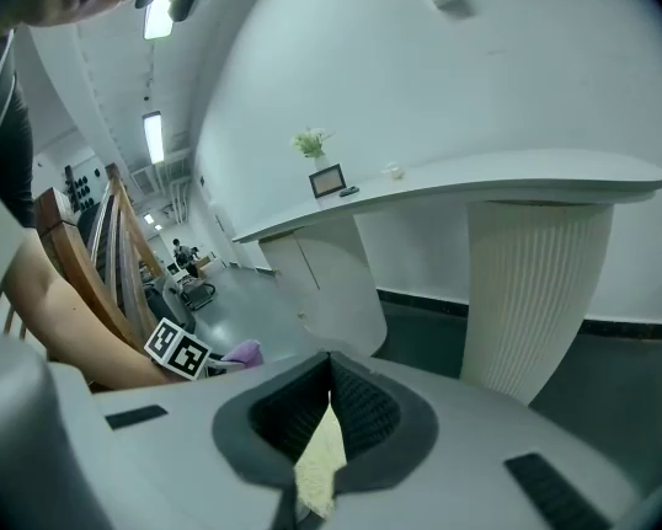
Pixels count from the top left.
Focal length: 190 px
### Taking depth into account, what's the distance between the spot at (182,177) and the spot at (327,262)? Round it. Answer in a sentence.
I get 170 in.

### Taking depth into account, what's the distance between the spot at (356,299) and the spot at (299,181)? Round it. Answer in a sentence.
I get 34 in.

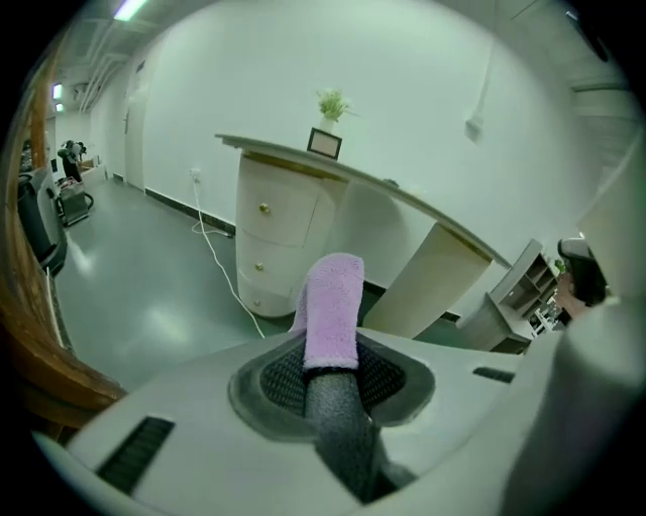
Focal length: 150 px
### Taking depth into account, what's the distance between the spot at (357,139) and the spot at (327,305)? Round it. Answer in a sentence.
I get 35 in.

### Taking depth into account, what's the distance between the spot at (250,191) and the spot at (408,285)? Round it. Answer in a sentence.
I get 27 in.

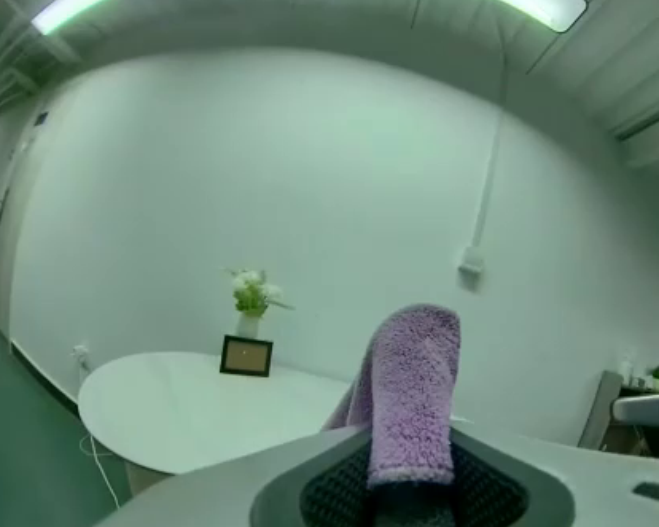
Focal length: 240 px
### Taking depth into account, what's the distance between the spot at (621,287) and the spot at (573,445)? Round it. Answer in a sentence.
I get 38 in.

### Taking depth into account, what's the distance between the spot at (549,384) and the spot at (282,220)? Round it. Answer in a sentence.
I get 55 in.

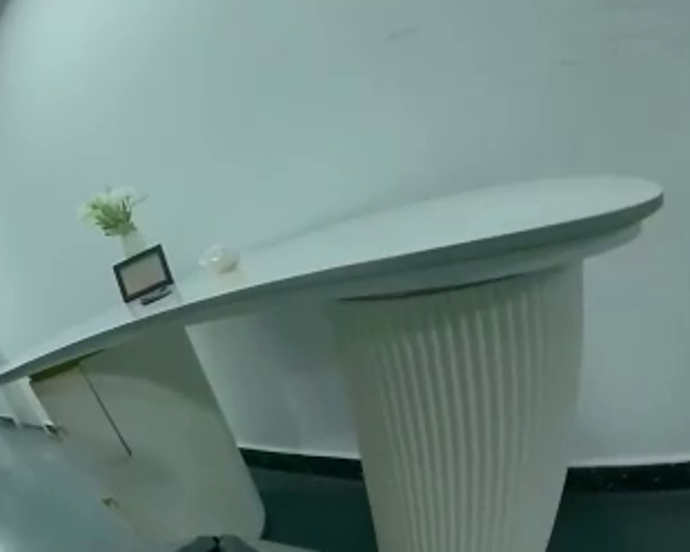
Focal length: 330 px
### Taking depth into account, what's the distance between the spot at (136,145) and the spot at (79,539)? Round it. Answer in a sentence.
I get 59 in.

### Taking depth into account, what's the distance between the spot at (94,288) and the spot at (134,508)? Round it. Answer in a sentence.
I get 37 in.

